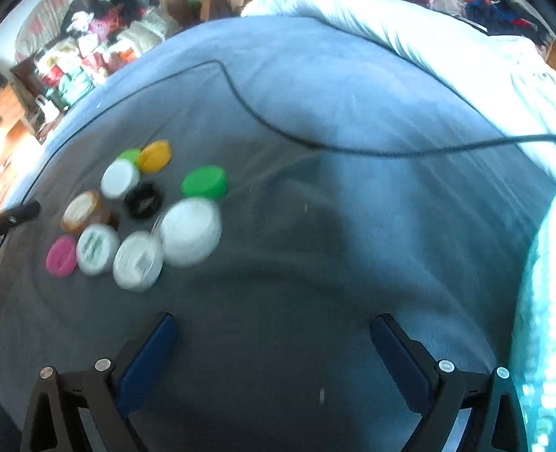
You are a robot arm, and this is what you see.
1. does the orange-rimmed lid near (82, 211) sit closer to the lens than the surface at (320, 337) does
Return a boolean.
false
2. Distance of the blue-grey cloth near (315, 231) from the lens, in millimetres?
128 mm
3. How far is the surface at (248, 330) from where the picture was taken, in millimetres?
102 mm
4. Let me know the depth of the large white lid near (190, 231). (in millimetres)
120 mm
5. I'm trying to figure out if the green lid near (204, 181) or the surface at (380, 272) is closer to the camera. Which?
the surface at (380, 272)
